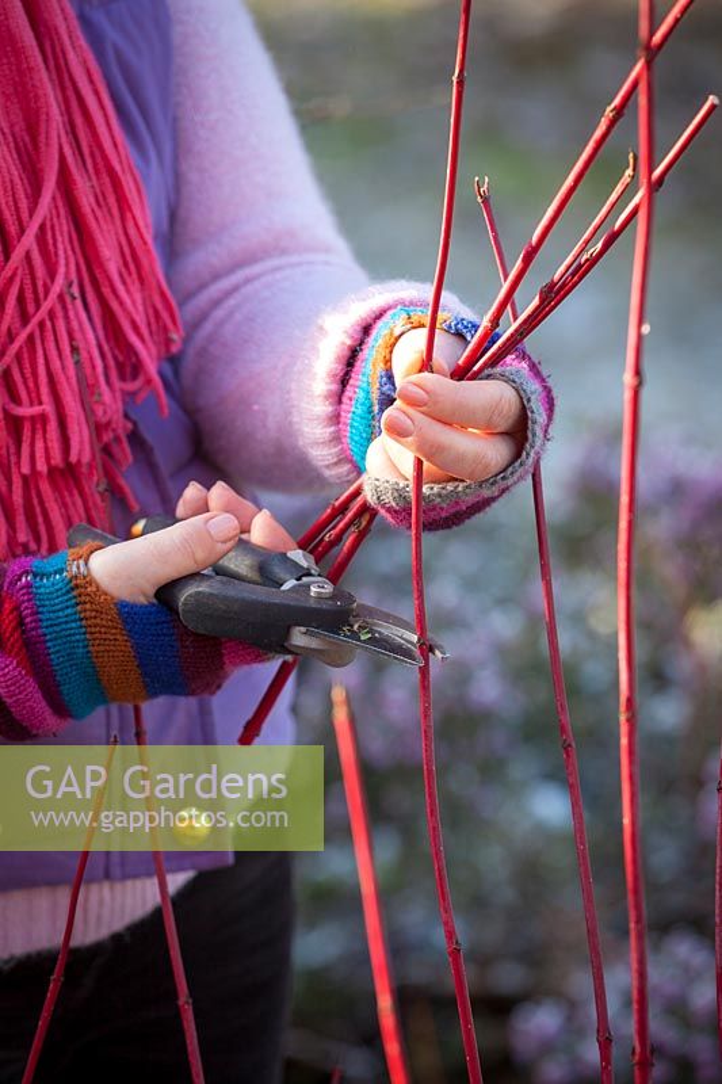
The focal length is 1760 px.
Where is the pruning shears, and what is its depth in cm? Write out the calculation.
Location: (277, 603)
Endpoints: (68, 535), (444, 657)
Apparent size = √((444 − 68)² + (657 − 535)²) = 395 px
Actual size ≈ 18.0 cm
Depth = focal length × actual size / apparent size = 1760 × 18.0 / 395 = 80.2 cm
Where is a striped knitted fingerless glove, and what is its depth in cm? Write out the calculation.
Location: (379, 393)
Endpoints: (352, 315), (496, 499)
Apparent size = √((496 − 352)² + (499 − 315)²) = 234 px
Actual size ≈ 11.9 cm
Depth = focal length × actual size / apparent size = 1760 × 11.9 / 234 = 89.5 cm
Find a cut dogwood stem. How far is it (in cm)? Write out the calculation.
Location: (591, 255)
Endpoints: (477, 377), (718, 100)
Apparent size = √((718 − 477)² + (377 − 100)²) = 367 px
Actual size ≈ 15.5 cm
Depth = focal length × actual size / apparent size = 1760 × 15.5 / 367 = 74.3 cm
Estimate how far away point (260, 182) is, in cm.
107.0
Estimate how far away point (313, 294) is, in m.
1.03
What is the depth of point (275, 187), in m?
1.07
